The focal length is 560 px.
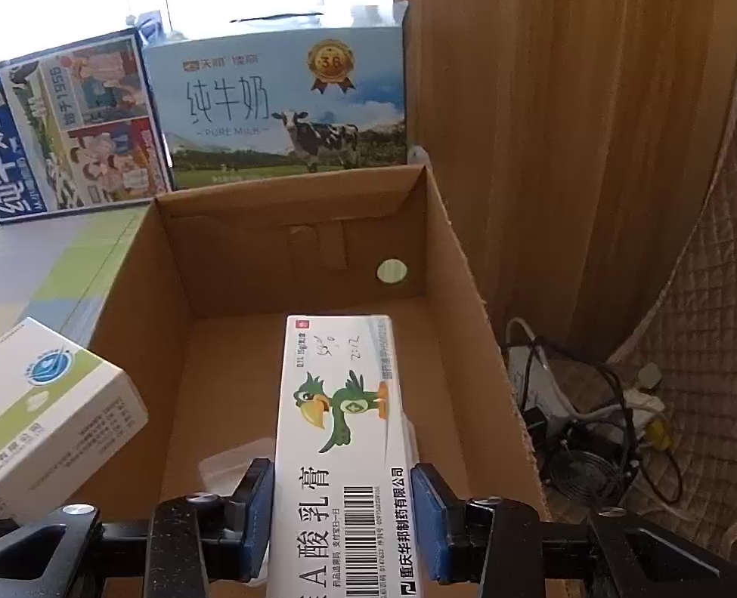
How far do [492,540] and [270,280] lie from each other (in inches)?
15.72

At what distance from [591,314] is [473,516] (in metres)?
0.923

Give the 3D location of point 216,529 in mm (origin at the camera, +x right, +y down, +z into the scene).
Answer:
(-28, 42, 96)

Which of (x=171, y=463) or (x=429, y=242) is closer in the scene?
(x=171, y=463)

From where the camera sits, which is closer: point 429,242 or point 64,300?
point 429,242

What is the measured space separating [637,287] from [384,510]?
90.9 centimetres

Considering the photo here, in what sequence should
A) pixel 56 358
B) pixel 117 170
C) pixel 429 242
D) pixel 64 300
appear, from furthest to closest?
1. pixel 117 170
2. pixel 64 300
3. pixel 429 242
4. pixel 56 358

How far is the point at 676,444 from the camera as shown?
2.357ft

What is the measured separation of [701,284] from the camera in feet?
2.295

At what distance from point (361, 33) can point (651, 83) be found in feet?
1.423

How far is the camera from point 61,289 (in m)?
0.544

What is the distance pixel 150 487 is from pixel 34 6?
1.664m

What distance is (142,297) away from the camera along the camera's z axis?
1.217 ft

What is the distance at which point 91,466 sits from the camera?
0.166 meters

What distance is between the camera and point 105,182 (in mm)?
634

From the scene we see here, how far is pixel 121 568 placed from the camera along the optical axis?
8.2 centimetres

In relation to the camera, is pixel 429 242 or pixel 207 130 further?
pixel 207 130

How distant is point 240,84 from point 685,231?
72.5 centimetres

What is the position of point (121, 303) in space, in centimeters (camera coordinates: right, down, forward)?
(-15.4, 0.1, 33.2)

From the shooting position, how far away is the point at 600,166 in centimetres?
76.3

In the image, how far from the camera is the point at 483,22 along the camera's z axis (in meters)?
0.632

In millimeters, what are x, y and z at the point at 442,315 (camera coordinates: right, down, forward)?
(55, 12, 421)

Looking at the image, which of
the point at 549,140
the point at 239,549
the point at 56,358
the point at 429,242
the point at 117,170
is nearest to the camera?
the point at 239,549
